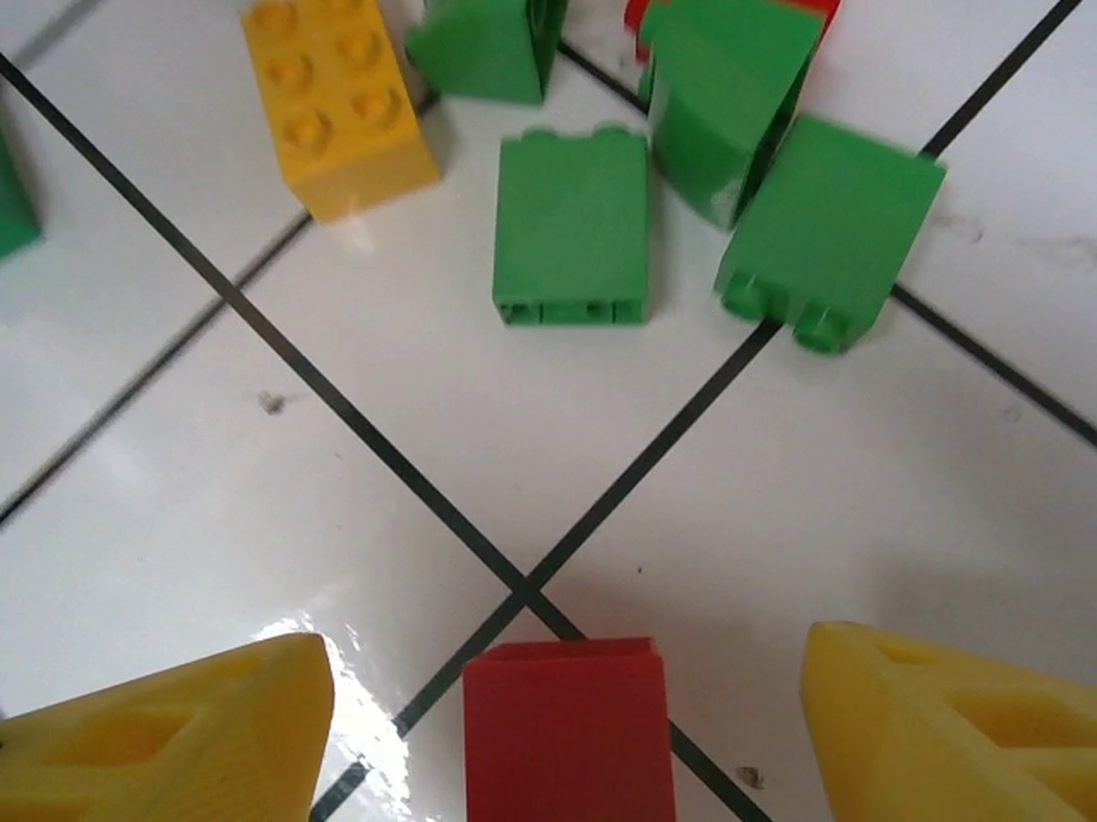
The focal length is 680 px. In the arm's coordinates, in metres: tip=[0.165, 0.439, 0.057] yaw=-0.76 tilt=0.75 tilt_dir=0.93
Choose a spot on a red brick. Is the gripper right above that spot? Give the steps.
Red brick: pixel (566, 737)
Going straight down, the gripper lands at: (571, 661)
Gap right in the picture ≈ 0.000 m
Gap up in the picture ≈ -0.011 m
Picture right, in the arm's axes = (cos(yaw), sin(yaw)) = (cos(-0.76), sin(-0.76)) = (0.725, -0.689)
Picture up, in the arm's axes = (-sin(yaw), cos(yaw)) = (0.689, 0.725)
Move = gap right * picture right + gap up * picture up = 0.000 * (0.725, -0.689) + (-0.011) * (0.689, 0.725) = (-0.008, -0.008) m
New position = tip + move = (0.165, 0.439) + (-0.008, -0.008) = (0.157, 0.431) m
Length of the move = sqrt((-0.008)^2 + (-0.008)^2) = 0.011 m
Lined up (within 0.02 m)? 0.011 < 0.02, so yes
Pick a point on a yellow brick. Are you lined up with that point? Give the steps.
Yellow brick: pixel (335, 103)
Going straight down, the gripper lands at: (571, 661)
Gap right in the picture ≈ -0.049 m
Gap up in the picture ≈ 0.116 m
Picture right, in the arm's axes = (cos(yaw), sin(yaw)) = (cos(-0.76), sin(-0.76)) = (0.725, -0.689)
Picture up, in the arm's axes = (-sin(yaw), cos(yaw)) = (0.689, 0.725)
Move = gap right * picture right + gap up * picture up = -0.049 * (0.725, -0.689) + 0.116 * (0.689, 0.725) = (0.044, 0.118) m
New position = tip + move = (0.165, 0.439) + (0.044, 0.118) = (0.209, 0.557) m
Length of the move = sqrt(0.044^2 + 0.118^2) = 0.126 m
Lined up (within 0.02 m)? 0.126 >= 0.02, so no
